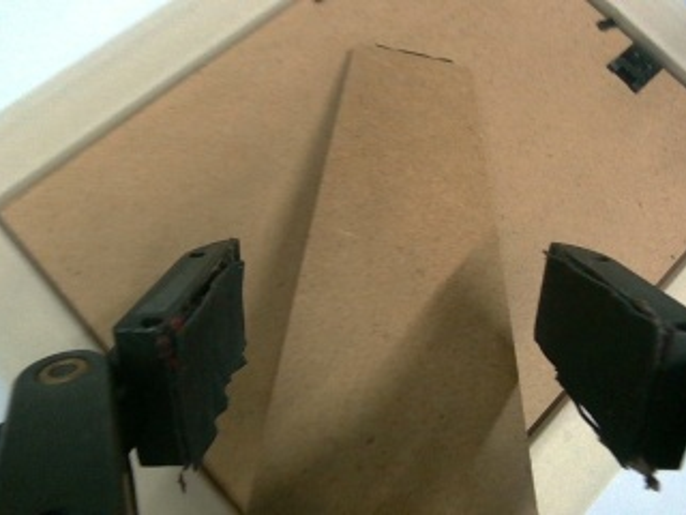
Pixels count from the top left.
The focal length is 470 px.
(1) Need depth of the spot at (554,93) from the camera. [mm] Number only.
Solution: 160
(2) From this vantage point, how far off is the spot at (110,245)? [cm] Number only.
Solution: 14.0
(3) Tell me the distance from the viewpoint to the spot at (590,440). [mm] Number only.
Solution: 133
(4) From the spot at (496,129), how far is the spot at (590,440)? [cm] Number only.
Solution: 10.1
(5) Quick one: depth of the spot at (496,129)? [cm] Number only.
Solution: 15.6
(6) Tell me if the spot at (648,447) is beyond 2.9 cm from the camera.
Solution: Yes.
